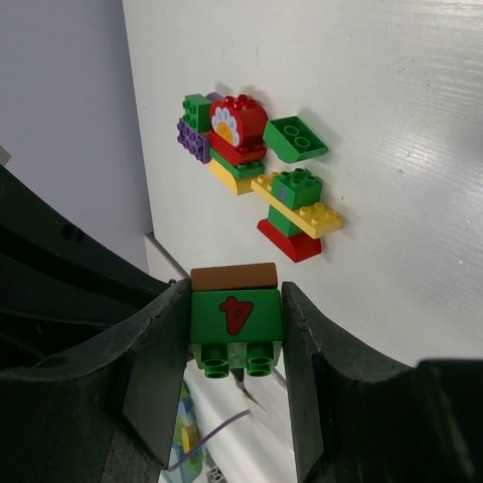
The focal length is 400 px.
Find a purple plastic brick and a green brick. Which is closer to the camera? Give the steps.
Purple plastic brick: pixel (194, 141), depth ≈ 44.6 cm
Green brick: pixel (297, 188), depth ≈ 33.6 cm
Depths: 33.6 < 44.6
Answer: green brick
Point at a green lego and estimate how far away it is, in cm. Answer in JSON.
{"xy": [288, 136], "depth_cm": 33.4}
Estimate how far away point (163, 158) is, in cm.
65.8
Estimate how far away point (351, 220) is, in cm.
32.9
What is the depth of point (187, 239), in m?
0.673
